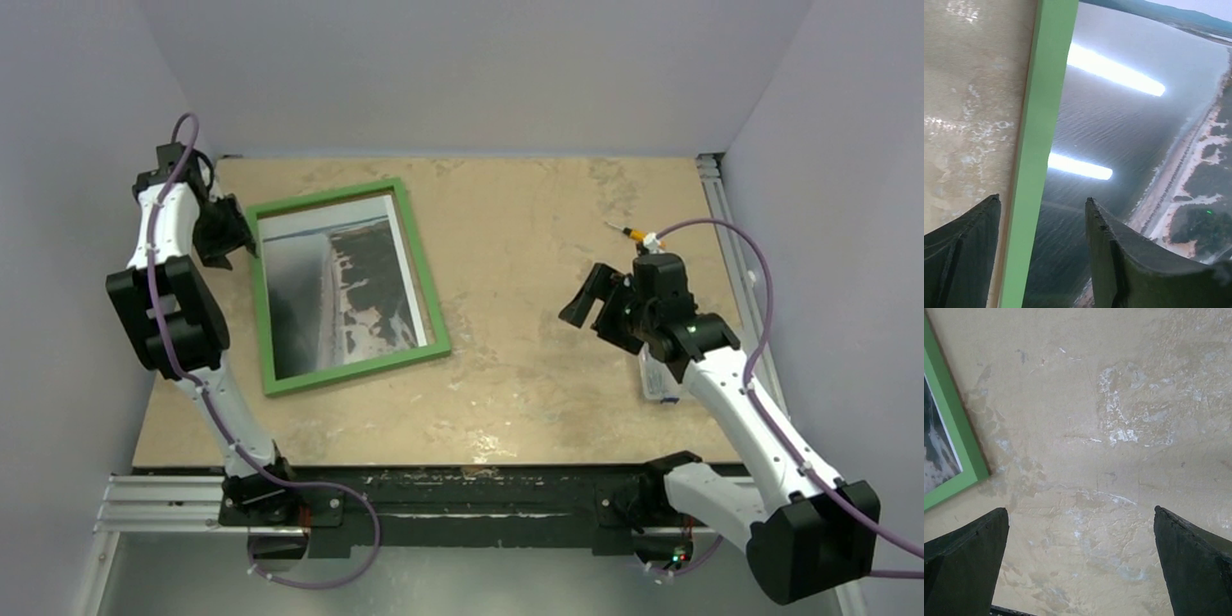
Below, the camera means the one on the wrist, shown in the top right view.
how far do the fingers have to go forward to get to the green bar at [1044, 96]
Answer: 8.4cm.
